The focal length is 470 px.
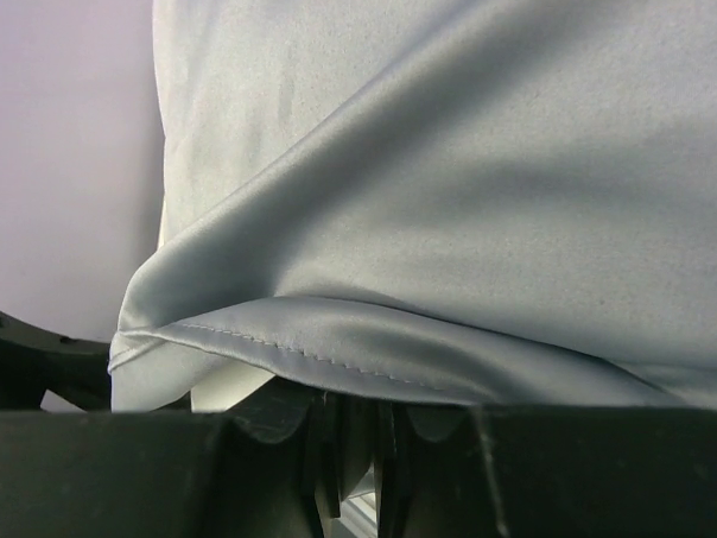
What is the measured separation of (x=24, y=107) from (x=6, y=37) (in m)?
0.068

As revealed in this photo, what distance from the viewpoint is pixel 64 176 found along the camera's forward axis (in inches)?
22.10

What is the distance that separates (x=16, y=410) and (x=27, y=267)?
0.416m

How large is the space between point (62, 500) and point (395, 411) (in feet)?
0.179

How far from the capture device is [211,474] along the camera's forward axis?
1.19 inches

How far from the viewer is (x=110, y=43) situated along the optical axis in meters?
0.537

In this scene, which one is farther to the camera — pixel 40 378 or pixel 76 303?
pixel 76 303

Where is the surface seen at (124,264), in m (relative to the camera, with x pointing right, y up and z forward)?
(-0.337, 0.007, 0.669)

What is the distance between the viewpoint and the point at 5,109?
1.610ft

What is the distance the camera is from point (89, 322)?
667 mm

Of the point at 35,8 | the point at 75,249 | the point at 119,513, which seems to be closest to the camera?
the point at 119,513

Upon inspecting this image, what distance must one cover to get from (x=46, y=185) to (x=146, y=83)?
0.173m

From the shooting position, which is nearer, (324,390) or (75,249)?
(324,390)

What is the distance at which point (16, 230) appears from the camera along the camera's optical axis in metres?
0.547

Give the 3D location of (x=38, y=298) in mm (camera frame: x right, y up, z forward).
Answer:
(-412, -38, 598)

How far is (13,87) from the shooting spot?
48.8cm

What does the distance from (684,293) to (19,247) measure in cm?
66.0

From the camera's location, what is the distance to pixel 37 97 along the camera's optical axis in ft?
1.662

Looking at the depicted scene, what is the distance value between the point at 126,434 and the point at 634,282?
0.358 ft

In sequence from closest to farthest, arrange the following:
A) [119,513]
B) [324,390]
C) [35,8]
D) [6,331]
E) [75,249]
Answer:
[119,513] < [324,390] < [6,331] < [35,8] < [75,249]

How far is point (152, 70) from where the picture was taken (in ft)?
1.916

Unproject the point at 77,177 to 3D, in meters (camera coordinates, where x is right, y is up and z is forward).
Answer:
(-0.346, 0.113, 0.572)

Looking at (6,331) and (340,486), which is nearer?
(340,486)
